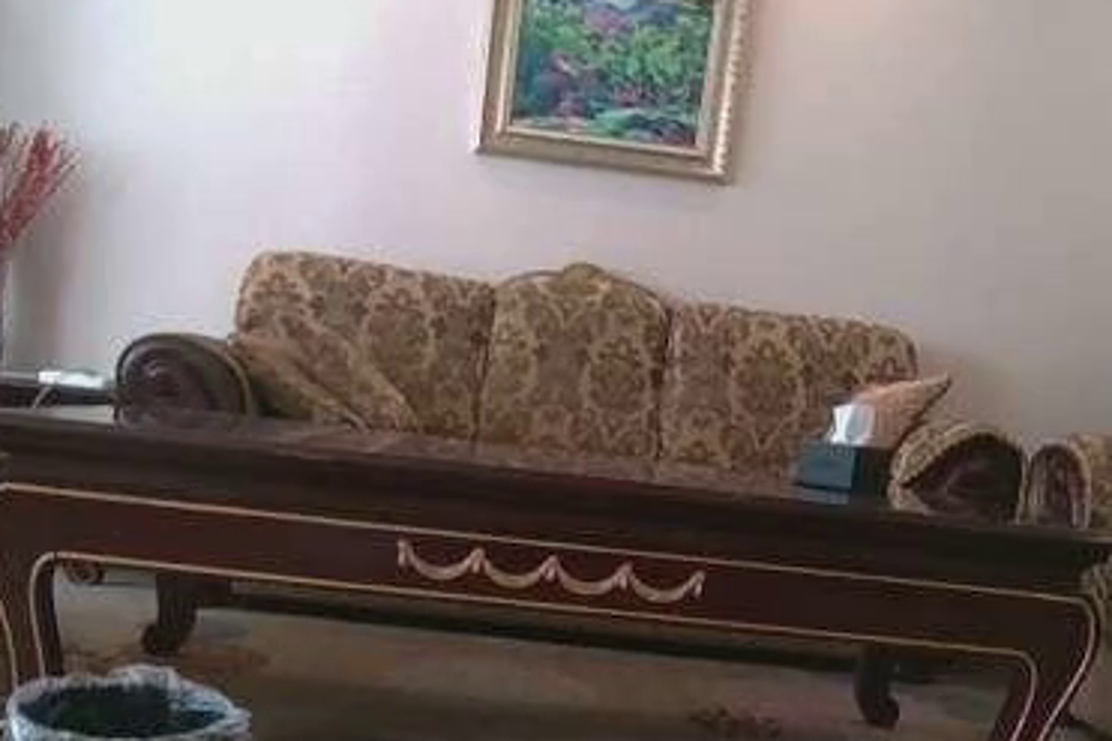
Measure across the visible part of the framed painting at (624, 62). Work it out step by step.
Actual span ≈ 78.5 cm
Edges: (491, 45), (740, 78)
Span in pixels = √((740 - 491)² + (78 - 45)²) = 251 px
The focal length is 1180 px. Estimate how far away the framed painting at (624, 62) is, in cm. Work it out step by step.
Distance = focal length × actual span / span in pixels = 1180 × 78.5 / 251 = 369.0 cm
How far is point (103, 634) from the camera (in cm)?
249.8
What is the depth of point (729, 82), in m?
3.662
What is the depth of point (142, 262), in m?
3.692
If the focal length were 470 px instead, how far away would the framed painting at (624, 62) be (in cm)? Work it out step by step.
Distance = focal length × actual span / span in pixels = 470 × 78.5 / 251 = 147.0 cm
